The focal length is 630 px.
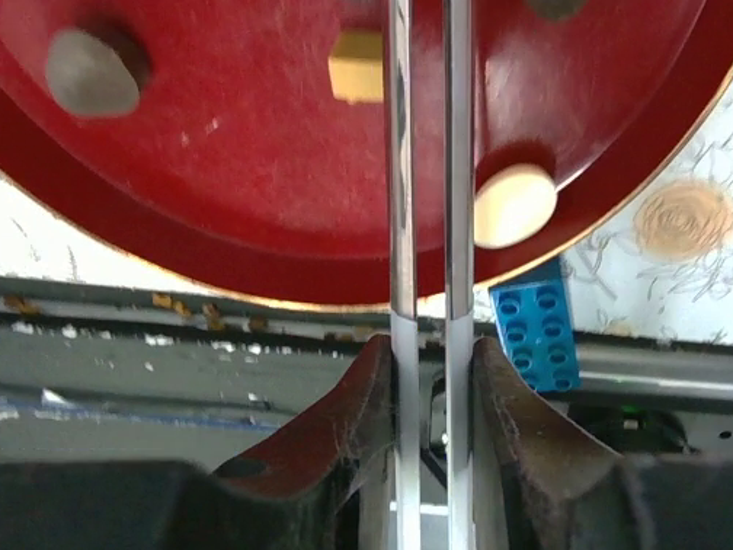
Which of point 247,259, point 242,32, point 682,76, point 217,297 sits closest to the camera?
point 682,76

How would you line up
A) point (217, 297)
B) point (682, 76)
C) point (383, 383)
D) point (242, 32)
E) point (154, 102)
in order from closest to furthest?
point (383, 383)
point (682, 76)
point (242, 32)
point (154, 102)
point (217, 297)

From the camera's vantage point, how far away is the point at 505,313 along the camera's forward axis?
26.7cm

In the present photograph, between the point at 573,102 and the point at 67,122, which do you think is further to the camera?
the point at 67,122

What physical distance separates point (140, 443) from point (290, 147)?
22.7cm

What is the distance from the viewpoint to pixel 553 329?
0.268 meters

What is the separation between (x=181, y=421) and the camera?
0.375 m

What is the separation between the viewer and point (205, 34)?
235 mm

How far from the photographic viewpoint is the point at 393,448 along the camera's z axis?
0.128m

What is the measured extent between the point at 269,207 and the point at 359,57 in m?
0.088

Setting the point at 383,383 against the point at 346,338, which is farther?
the point at 346,338

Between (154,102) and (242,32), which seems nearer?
(242,32)

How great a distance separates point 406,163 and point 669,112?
13.0cm

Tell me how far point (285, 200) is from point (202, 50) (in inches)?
2.62

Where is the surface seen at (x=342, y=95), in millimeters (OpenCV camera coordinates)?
(-8, -61, 215)

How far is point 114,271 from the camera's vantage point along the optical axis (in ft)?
1.044

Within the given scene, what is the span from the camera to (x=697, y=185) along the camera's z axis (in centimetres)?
23.7

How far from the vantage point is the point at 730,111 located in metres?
0.218

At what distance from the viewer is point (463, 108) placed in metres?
0.123

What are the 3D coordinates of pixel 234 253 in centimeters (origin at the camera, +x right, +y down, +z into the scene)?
(-5.7, -0.9, 28.5)

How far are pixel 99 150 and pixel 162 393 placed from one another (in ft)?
0.492

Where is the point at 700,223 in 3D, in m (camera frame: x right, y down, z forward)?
(0.138, -0.021, 0.247)

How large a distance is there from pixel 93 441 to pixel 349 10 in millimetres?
306
